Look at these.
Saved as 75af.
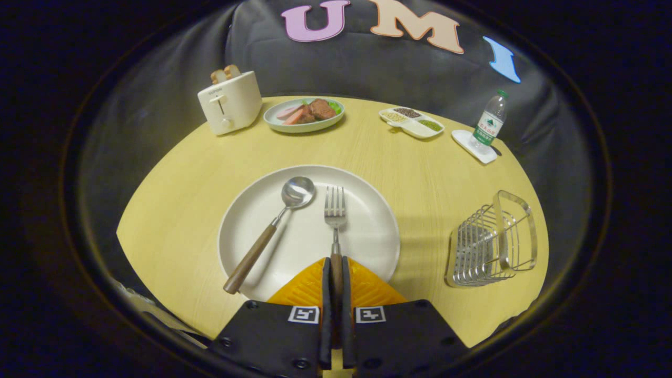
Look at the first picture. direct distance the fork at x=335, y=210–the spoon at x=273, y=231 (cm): 8.1
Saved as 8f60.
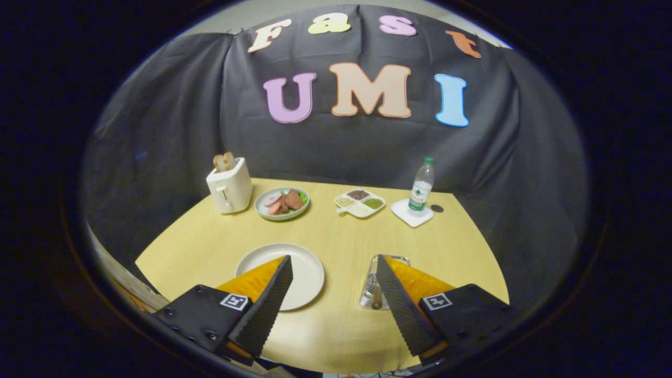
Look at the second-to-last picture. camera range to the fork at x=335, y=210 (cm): 21.3
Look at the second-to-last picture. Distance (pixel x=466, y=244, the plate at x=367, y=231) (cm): 12.7
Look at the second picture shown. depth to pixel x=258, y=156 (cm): 92.4
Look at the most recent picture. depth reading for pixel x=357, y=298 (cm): 29.2
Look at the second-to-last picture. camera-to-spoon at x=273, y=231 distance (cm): 18.3
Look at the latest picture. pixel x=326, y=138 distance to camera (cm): 78.6
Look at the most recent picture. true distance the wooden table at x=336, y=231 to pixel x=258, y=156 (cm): 71.4
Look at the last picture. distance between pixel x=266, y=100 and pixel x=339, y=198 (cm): 68.7
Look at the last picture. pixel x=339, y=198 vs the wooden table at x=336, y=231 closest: wooden table at x=336, y=231
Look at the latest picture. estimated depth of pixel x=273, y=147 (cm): 87.0
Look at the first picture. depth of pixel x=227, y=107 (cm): 32.3
